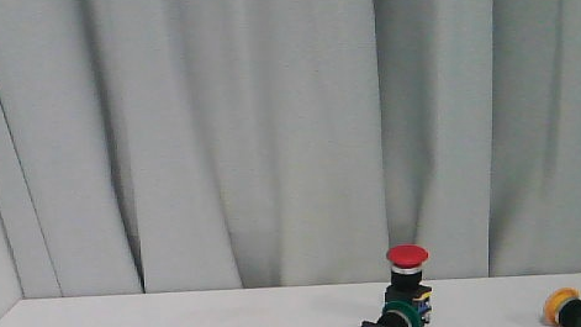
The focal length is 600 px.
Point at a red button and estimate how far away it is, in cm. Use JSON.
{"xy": [406, 257], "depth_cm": 56.1}
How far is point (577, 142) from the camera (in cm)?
60.9
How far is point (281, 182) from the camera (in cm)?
64.9
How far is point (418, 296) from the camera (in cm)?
56.7
